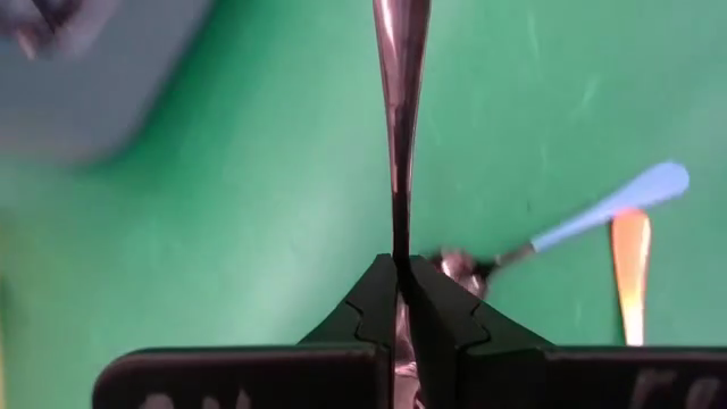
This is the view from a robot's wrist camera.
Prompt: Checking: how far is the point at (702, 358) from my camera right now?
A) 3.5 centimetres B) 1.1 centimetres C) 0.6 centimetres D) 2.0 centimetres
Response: A

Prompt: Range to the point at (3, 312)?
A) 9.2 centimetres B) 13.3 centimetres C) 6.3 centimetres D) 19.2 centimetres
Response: D

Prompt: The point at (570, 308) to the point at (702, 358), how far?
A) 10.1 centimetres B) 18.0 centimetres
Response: B

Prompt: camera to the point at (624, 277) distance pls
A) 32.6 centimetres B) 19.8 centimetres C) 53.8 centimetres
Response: B

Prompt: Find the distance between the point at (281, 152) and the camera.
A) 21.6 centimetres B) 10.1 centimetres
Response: A

